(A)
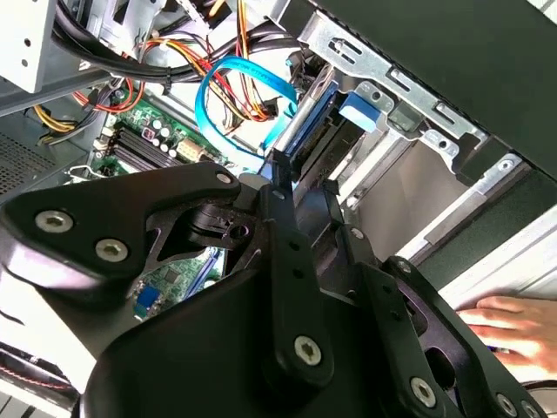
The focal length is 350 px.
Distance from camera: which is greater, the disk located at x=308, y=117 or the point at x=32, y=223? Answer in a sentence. My answer is the disk located at x=308, y=117.
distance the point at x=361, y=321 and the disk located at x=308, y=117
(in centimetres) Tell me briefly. 10.6 cm or so.
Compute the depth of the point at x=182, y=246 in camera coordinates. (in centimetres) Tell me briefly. 10.3 cm, roughly.
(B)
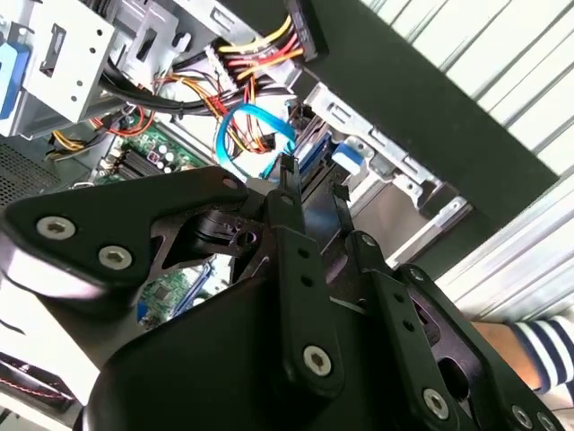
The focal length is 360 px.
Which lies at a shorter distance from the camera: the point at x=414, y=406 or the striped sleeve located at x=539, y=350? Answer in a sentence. The point at x=414, y=406 sits closer.
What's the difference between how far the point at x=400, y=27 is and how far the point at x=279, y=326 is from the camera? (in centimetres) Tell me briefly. 23.3 cm, approximately.
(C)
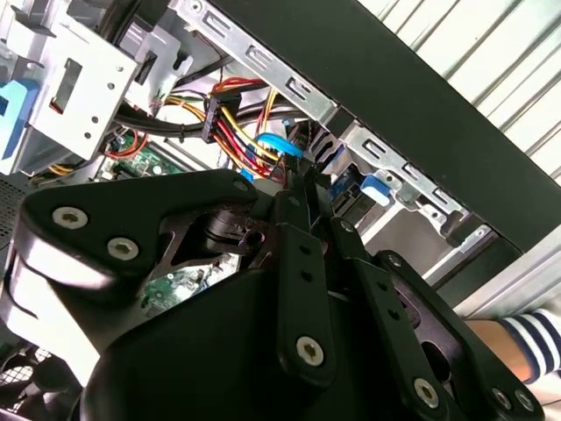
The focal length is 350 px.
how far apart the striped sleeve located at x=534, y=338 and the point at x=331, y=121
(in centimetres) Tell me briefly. About 43.7 cm.
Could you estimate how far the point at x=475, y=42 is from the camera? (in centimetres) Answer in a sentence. I'd say 30.0 cm.
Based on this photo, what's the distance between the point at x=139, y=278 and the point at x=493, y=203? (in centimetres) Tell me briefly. Around 17.7 cm.
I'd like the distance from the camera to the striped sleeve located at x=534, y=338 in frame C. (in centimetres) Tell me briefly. 42.4 cm from the camera.
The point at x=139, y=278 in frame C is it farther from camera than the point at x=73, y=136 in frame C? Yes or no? no
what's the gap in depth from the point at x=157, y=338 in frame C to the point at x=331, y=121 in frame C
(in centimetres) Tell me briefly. 10.7 cm more distance.
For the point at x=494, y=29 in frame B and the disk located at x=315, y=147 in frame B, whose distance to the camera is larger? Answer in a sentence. That's the point at x=494, y=29 in frame B.
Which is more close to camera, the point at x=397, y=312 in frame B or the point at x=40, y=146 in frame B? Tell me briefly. The point at x=397, y=312 in frame B.
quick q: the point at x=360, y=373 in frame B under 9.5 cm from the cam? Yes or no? yes
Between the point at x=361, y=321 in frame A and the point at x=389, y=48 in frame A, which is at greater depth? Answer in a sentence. It would be the point at x=389, y=48 in frame A.
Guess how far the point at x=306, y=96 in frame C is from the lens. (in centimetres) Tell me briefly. Estimated at 16.2 cm.
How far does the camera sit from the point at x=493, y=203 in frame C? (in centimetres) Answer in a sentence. It's roughly 17.7 cm from the lens.
